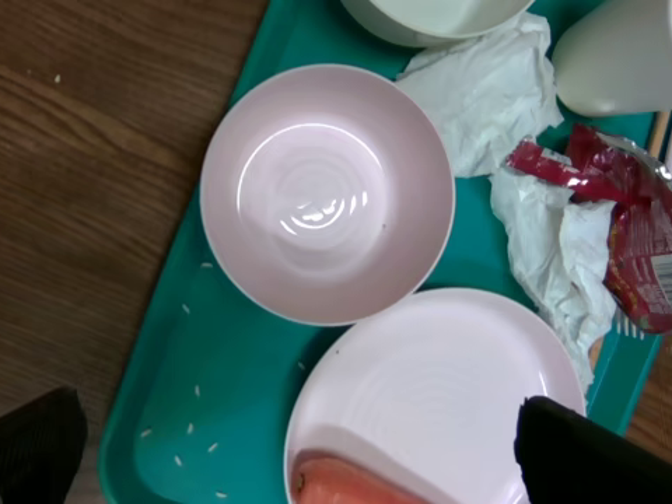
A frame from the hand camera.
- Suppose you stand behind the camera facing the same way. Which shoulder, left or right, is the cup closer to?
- Right.
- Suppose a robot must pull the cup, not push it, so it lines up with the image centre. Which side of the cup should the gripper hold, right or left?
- Left.
